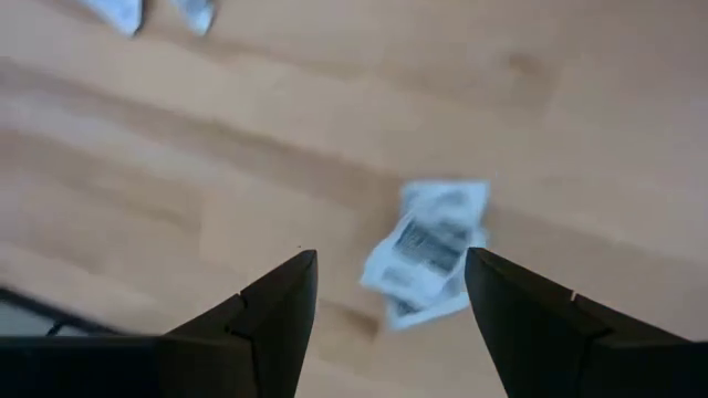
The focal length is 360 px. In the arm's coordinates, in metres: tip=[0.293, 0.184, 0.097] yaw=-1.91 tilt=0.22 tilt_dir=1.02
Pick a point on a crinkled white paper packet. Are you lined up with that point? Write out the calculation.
Crinkled white paper packet: at (426, 253)
Where the gripper would land: (413, 181)
Error right in the picture ≈ 0.010 m
Error up in the picture ≈ -0.038 m
Picture right, in the arm's axes = (cos(yaw), sin(yaw)) = (cos(-1.91), sin(-1.91)) = (-0.333, -0.943)
Picture up, in the arm's axes = (-sin(yaw), cos(yaw)) = (0.943, -0.333)
Move = error right * picture right + error up * picture up = 0.010 * (-0.333, -0.943) + (-0.038) * (0.943, -0.333) = (-0.039, 0.003) m
Target = tip + move = (0.293, 0.184) + (-0.039, 0.003) = (0.254, 0.187) m
Length of the move = sqrt((-0.039)^2 + 0.003^2) = 0.039 m
Lined up (within 0.02 m)? 0.039 >= 0.02, so no
